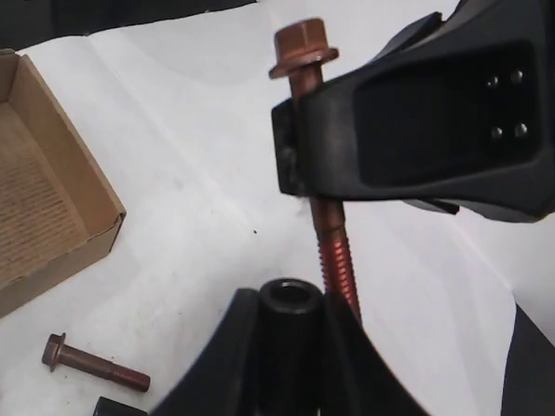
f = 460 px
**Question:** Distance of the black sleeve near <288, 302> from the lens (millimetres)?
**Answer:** 104

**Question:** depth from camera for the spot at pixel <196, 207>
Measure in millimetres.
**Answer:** 375

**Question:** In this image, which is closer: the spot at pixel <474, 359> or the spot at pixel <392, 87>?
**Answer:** spot at pixel <392, 87>

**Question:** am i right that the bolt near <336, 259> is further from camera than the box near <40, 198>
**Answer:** no

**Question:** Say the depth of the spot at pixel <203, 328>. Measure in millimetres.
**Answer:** 321

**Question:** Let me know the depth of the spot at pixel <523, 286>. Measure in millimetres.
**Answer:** 535

